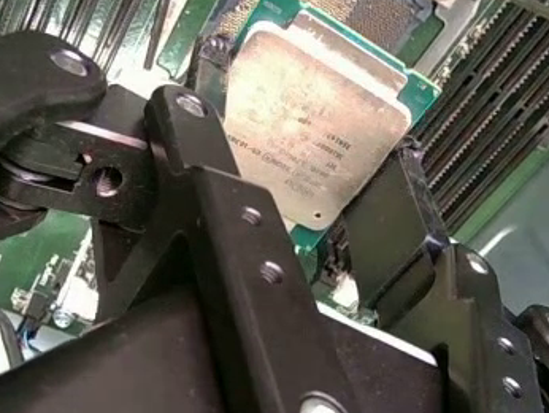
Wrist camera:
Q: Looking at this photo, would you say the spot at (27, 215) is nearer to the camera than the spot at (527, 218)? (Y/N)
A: Y
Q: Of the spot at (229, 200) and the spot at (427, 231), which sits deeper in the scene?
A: The spot at (427, 231)
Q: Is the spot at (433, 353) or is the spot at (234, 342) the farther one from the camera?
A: The spot at (433, 353)
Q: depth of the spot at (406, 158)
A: About 6.1 inches
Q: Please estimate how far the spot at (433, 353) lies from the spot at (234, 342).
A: About 1.9 inches
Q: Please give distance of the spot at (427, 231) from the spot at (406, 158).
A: About 1.0 inches
